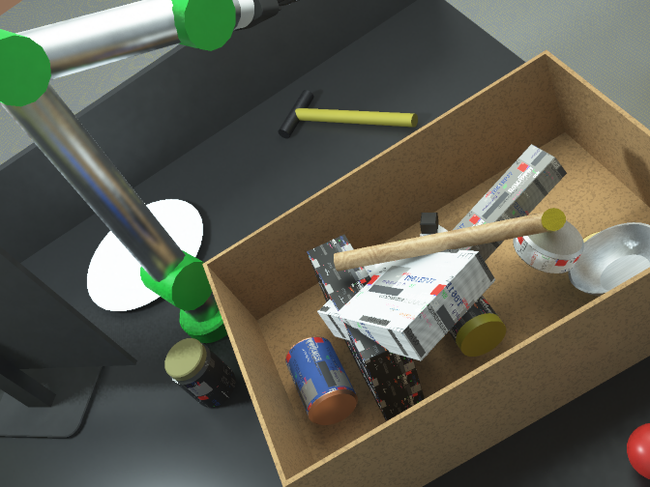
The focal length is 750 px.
Q: Based on this photo, what's the distance between the box seen at (413,300) and the can seen at (551,249)? Roughly is fine.
A: 8 in
Q: Do you think the block seen at (428,222) or the can seen at (551,249) is closer to the camera?
A: I'd say the can.
Q: Which object, the box seen at (413,300) or the surface at (536,105), has more distance to the camera?
A: The surface at (536,105) is the farther one.
Q: Does the camera see the surface at (113,11) from a shorter distance than the surface at (371,181)?
A: yes
Q: Could you work out the distance between the block seen at (428,222) and the surface at (46,435)? Roughly is fine.
A: Around 29 in.
Q: Depth estimate for the surface at (114,300), please. Roughly is fine.
A: Roughly 56 in.
